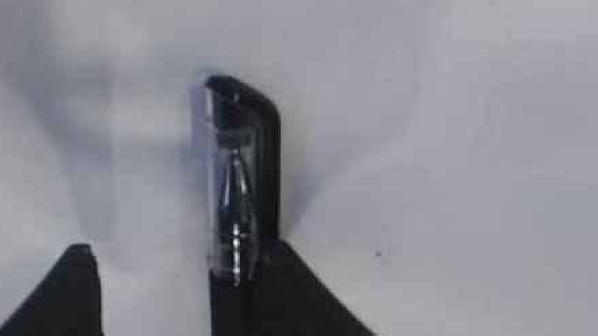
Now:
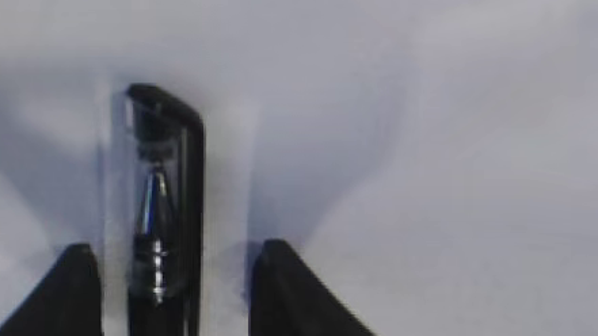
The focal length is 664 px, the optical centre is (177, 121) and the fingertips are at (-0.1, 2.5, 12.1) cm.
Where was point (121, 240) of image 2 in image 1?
[201, 224]
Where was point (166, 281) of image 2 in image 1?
[242, 262]
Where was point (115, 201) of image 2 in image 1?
[197, 187]
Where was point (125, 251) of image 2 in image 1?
[206, 234]
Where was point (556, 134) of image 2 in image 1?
out of view
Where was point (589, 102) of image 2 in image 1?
out of view
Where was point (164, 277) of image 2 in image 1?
[241, 258]
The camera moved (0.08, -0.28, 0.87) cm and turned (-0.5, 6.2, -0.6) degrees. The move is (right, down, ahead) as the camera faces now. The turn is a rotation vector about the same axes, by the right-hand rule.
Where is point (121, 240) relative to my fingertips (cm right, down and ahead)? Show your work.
In image 1: (201, 224)
Lens distortion: small
Without the rotation = (201, 224) rotated by (0.5, -6.2, 0.6) degrees = (128, 218)
Shift in y = 218 - 240 = -22 px
Pixels from centre = 218 - 121 = 97 px
Depth = (focal length * move down - pixels from centre * move ahead) / shift = (664 * (-0.28) - 97 * 0.87) / (-22) = (-185.92 - 84.39) / (-22) = -270.31 / (-22) = 12.3 cm
Right of the camera = (x - centre x) * depth / focal length = (121 - 177) * 12.3 / 664 = -1.0 cm
Down from the camera = (y - centre y) * depth / focal length = (240 - 121) * 12.3 / 664 = 2.2 cm
From the fingertips = (right, down, depth) - fingertips = (-1.0, 2.2, 12.3) - (-0.1, 2.5, 12.1) = (-0.9, -0.3, 0.2) cm
Would the fingertips close on that exact spot? yes
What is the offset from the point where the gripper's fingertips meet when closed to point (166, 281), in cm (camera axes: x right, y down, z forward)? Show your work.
In image 1: (242, 262)
Lens distortion: small
Without the rotation = (242, 262) rotated by (0.5, -6.2, 0.6) degrees = (168, 256)
Shift in y = 256 - 281 = -25 px
Pixels from centre = 256 - 121 = 135 px
Depth = (focal length * move down - pixels from centre * move ahead) / shift = (664 * (-0.28) - 135 * 0.87) / (-25) = (-185.92 - 117.45) / (-25) = -303.37 / (-25) = 12.1 cm
Right of the camera = (x - centre x) * depth / focal length = (166 - 177) * 12.1 / 664 = -0.2 cm
Down from the camera = (y - centre y) * depth / focal length = (281 - 121) * 12.1 / 664 = 2.9 cm
From the fingertips = (right, down, depth) - fingertips = (-0.2, 2.9, 12.1) - (-0.1, 2.5, 12.1) = (-0.1, 0.4, 0.0) cm
Would the fingertips close on that exact spot? yes
